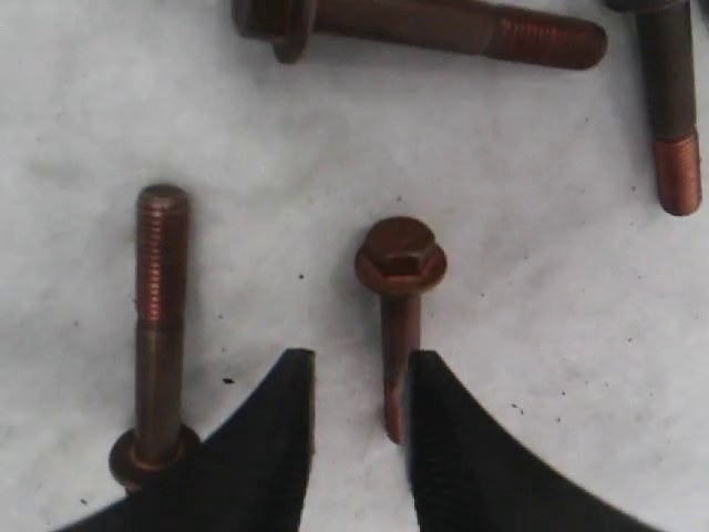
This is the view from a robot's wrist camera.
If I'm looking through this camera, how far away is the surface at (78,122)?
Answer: Roughly 9.7 centimeters from the viewpoint.
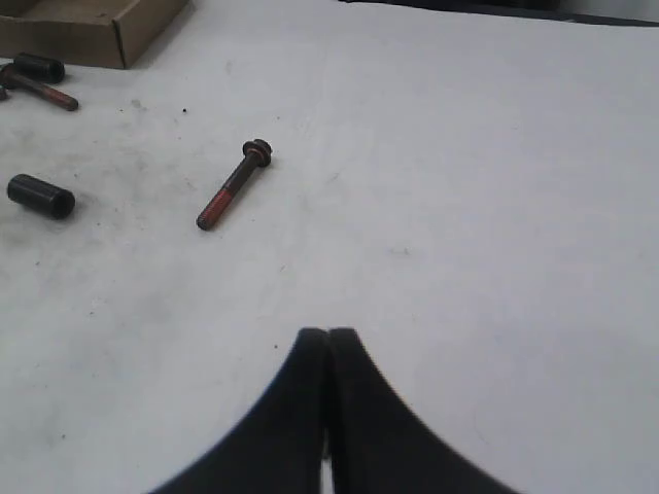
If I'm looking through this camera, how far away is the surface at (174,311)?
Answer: Roughly 25.7 centimeters from the viewpoint.
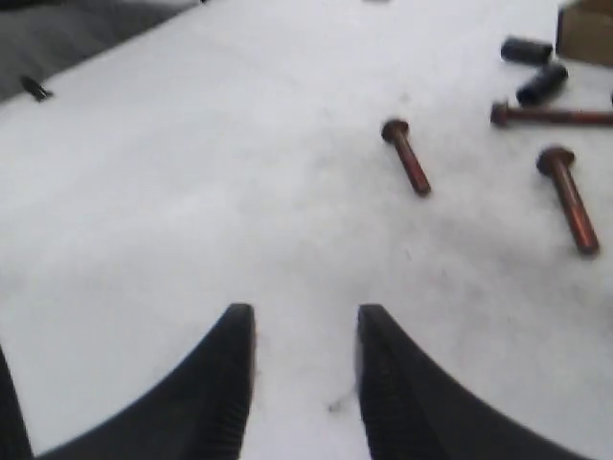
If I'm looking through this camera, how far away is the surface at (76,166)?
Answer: Roughly 33.6 centimeters from the viewpoint.
